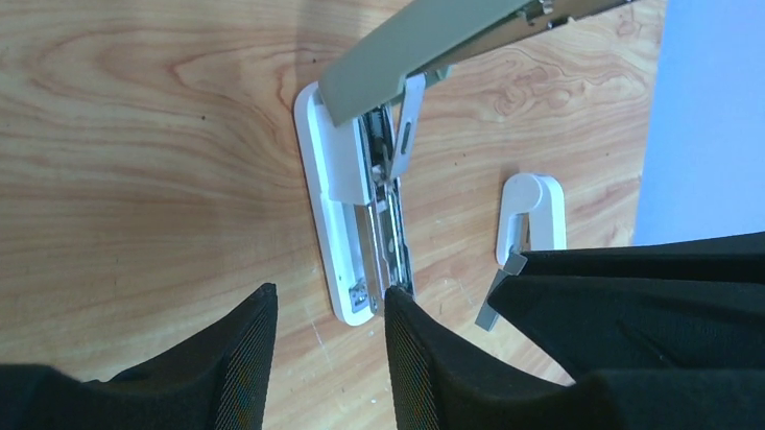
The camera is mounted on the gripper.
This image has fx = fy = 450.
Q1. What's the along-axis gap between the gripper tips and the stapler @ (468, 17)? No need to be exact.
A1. 3 cm

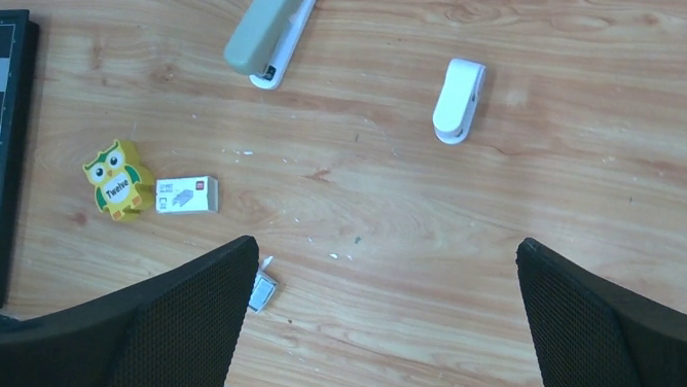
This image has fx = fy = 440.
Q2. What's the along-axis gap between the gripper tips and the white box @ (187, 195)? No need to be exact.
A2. 17 cm

